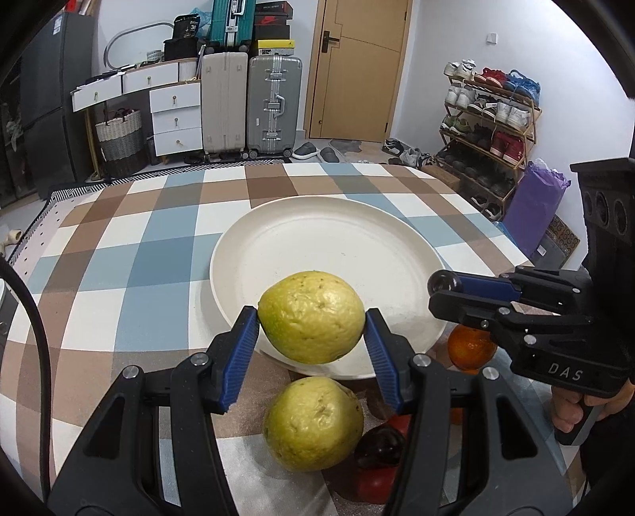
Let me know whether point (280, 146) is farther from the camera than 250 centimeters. Nope
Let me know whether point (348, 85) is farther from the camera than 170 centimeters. Yep
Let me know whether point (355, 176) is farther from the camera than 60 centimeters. Nope
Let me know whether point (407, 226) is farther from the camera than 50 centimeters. Nope
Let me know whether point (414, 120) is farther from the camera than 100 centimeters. Yep
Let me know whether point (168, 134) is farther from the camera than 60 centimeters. Yep
